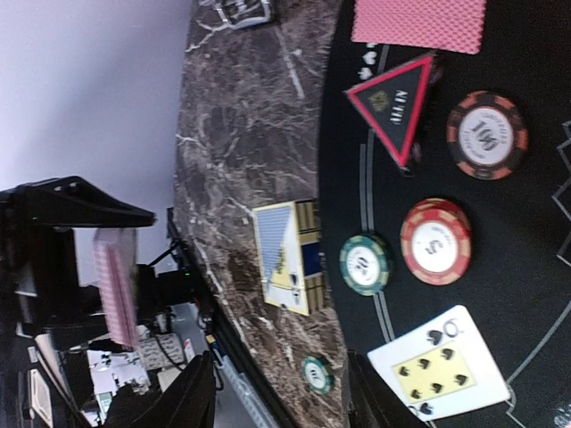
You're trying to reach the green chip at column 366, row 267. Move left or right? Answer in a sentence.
The side of the gripper that the green chip at column 366, row 267 is on is the right.

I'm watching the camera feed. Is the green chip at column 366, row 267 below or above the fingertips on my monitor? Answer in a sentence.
In the shot, the green chip at column 366, row 267 is above the fingertips.

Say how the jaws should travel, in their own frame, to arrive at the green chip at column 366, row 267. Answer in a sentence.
Measured from the fingertips in the gripper frame, the green chip at column 366, row 267 lies 5.6 cm right, 2.3 cm down and 9.2 cm forward.

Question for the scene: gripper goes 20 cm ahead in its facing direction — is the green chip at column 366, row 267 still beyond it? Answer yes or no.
no

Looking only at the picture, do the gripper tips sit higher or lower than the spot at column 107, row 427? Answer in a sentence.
In the picture, the gripper tips appear higher than the spot at column 107, row 427.

